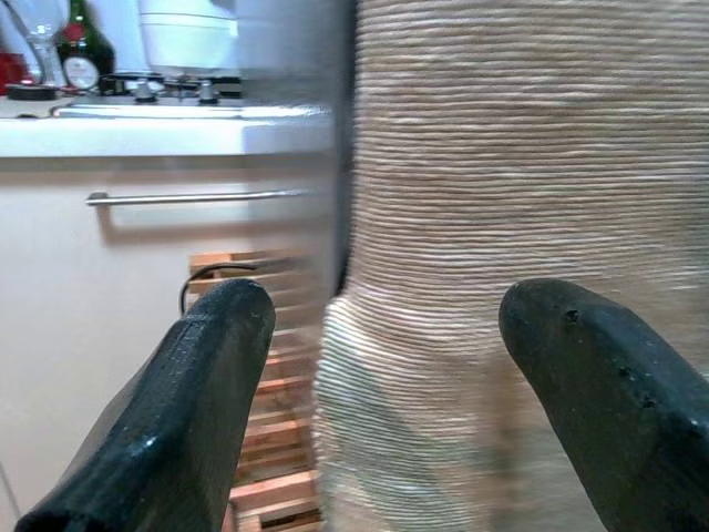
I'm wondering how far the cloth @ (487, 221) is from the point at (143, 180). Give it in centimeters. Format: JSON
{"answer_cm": 49.8}

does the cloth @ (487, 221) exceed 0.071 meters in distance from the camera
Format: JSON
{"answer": true}

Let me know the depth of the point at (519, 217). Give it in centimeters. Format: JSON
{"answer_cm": 10.3}

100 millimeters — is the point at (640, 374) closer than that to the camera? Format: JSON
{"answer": true}

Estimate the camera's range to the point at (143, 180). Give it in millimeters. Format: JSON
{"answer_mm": 510}

